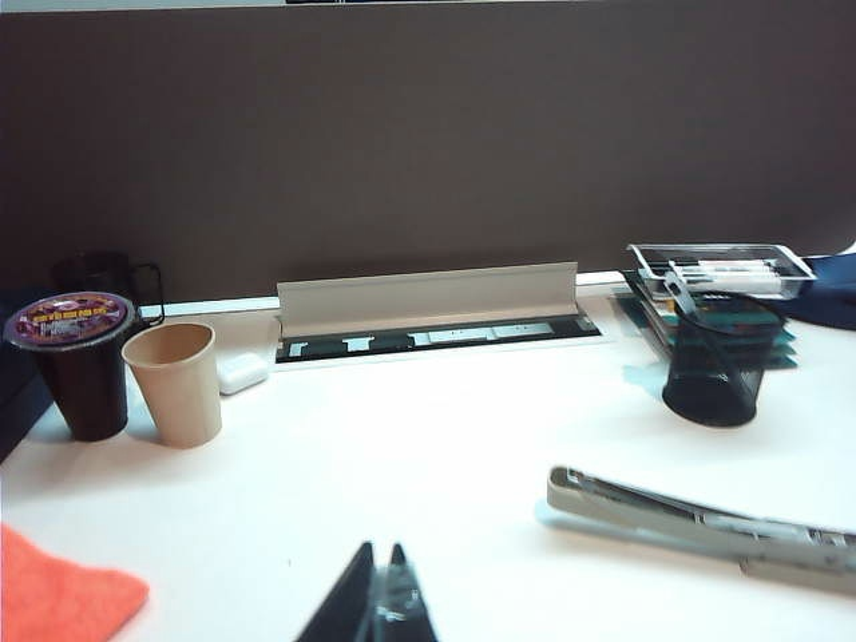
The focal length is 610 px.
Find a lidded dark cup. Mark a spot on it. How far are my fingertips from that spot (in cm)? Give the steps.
Where the fingertips would meet: pixel (380, 566), depth: about 9.5 cm
Lidded dark cup: pixel (80, 363), depth: about 49.4 cm
Ahead = object depth - fingertip depth = 49.4 - 9.5 = 39.9 cm
Right of the fingertips: about -28.1 cm
Down from the fingertips: about -0.5 cm
Straight-line distance = sqrt(ahead^2 + right^2 + down^2) = sqrt(39.9^2 + (-28.1)^2 + (-0.5)^2) = 48.8 cm
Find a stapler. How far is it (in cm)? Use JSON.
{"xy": [696, 519], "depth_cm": 41.4}
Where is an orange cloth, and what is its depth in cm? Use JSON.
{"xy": [60, 594], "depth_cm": 38.3}
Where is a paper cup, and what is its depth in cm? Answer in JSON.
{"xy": [175, 381], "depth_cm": 49.7}
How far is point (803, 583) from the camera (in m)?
0.401
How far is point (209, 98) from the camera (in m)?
0.641
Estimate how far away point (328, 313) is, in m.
0.740
